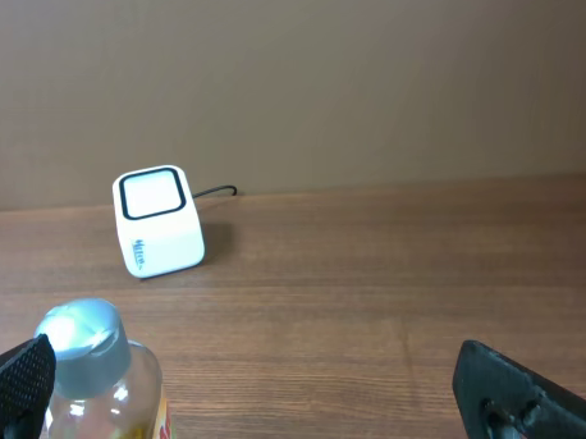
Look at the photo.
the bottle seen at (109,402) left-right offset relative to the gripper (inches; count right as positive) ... -2.1
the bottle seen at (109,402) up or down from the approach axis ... down
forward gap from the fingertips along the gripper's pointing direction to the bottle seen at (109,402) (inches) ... 1.5
